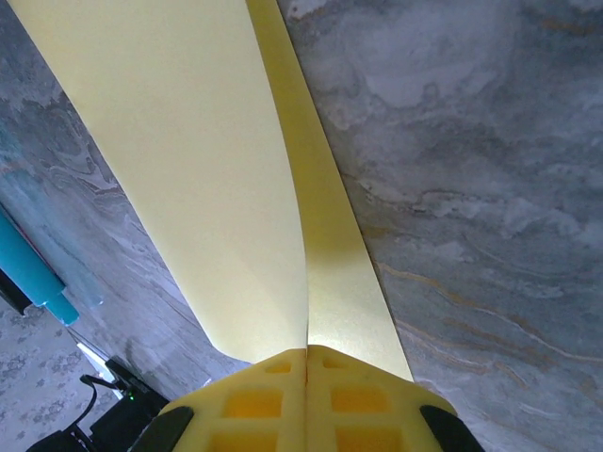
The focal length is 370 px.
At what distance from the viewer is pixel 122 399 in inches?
17.28

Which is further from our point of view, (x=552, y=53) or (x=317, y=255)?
(x=317, y=255)

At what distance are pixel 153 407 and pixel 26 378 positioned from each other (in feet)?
1.116

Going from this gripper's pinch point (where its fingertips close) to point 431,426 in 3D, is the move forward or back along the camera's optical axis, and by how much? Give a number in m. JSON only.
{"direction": "back", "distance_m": 0.036}

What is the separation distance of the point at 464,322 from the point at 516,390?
2.1 centimetres

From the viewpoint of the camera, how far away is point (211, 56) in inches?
3.39

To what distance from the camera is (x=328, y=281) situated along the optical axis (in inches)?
4.11

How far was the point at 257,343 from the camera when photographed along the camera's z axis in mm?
154

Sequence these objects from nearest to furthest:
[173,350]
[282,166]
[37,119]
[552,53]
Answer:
[552,53] → [282,166] → [37,119] → [173,350]

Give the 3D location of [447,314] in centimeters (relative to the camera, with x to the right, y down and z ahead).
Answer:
(3.4, 2.1, 8.5)

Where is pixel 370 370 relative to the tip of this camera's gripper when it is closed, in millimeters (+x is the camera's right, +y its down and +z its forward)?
(13, -5, -17)

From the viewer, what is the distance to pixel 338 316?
4.35 inches

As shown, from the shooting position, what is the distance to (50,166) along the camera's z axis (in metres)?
0.208

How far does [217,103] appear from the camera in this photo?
93mm

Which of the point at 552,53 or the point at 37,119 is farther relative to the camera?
the point at 37,119

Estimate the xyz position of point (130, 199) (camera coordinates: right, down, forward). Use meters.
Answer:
(-0.074, -0.012, 0.158)

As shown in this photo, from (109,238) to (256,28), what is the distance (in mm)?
177

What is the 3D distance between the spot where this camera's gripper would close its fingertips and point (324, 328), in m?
0.026

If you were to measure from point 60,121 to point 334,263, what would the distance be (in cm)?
14.5

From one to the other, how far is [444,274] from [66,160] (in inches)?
7.50

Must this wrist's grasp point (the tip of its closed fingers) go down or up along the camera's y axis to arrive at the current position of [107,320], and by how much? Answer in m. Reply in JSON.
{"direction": "down", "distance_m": 0.057}

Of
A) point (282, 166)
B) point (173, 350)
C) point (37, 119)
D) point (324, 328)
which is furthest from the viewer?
point (173, 350)

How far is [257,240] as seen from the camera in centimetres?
11.4

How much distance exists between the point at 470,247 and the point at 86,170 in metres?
0.175

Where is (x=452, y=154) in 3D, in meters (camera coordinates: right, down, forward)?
(0.026, -0.013, 0.064)

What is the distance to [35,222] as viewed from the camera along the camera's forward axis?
12.57 inches
